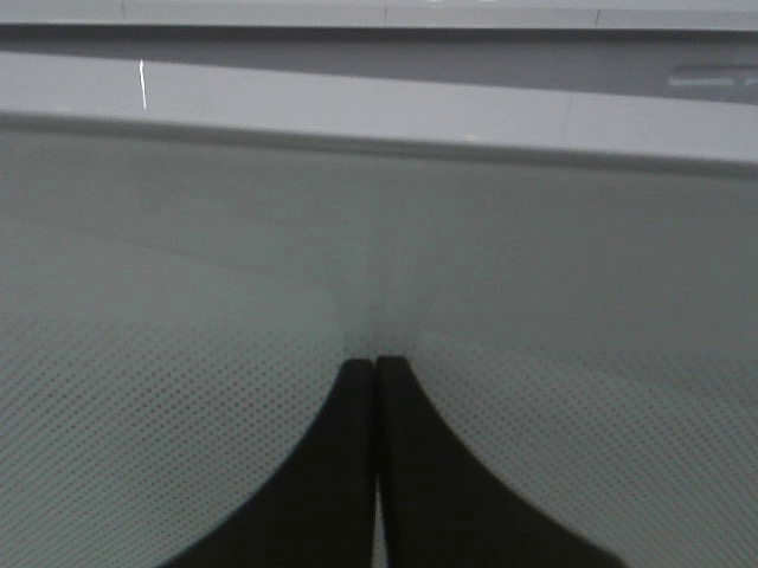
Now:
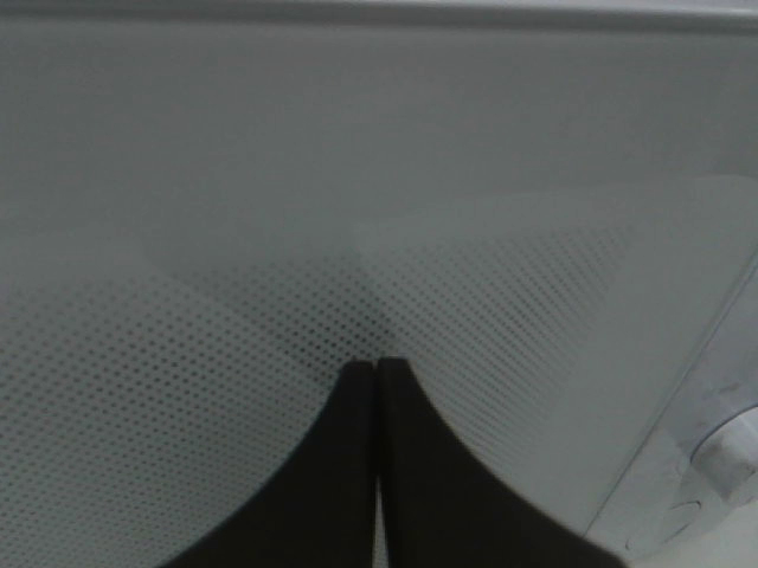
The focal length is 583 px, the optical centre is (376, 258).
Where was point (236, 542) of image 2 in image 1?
on the gripper
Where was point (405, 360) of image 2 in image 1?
on the gripper
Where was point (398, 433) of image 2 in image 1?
on the gripper
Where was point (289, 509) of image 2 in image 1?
on the gripper
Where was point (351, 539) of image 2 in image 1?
on the gripper
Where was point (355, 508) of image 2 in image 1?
on the gripper
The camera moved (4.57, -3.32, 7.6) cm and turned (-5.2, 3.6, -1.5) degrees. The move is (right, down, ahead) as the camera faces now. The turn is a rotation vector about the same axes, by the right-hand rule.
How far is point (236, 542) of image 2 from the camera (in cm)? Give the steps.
Same point in image 1: it moves with the camera, so can't triangulate
Depth by eye: about 6.3 cm
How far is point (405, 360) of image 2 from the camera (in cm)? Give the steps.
Same point in image 1: it moves with the camera, so can't triangulate
Depth by eye: about 11.4 cm
